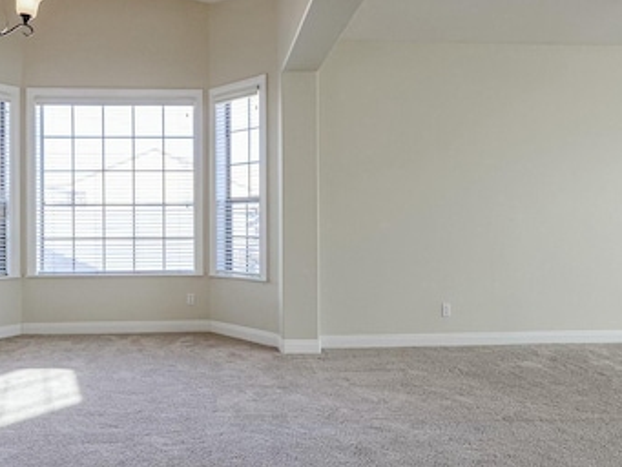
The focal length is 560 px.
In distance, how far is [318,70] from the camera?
481 centimetres

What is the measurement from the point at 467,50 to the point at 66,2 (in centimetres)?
381

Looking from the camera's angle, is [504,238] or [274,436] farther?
[504,238]

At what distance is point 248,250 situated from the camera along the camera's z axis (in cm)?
530

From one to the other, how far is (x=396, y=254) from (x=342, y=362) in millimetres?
1196

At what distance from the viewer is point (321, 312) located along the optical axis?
517 centimetres

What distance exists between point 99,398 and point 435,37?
4.14 meters

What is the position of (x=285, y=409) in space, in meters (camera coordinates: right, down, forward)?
(-0.17, 1.06, 3.42)

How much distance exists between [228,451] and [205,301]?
2906 millimetres

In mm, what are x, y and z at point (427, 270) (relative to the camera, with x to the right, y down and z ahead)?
(1044, 343, 5357)

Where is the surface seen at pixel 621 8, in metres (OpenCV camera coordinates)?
(2.40, -1.77, 4.74)

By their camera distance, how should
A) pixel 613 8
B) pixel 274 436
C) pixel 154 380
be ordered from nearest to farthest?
1. pixel 274 436
2. pixel 154 380
3. pixel 613 8

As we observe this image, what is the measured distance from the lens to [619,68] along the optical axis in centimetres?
567

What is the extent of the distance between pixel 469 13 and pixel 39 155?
4.05 metres

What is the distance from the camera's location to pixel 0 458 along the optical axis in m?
2.52

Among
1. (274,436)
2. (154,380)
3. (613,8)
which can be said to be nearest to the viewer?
(274,436)

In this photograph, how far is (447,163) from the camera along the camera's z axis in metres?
5.39

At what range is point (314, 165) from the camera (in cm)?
489

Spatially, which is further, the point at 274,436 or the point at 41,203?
the point at 41,203

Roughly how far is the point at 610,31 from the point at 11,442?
18.4ft

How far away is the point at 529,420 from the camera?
11.2ft

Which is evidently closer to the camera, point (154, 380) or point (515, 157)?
point (154, 380)

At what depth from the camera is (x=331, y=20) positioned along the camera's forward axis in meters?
3.53
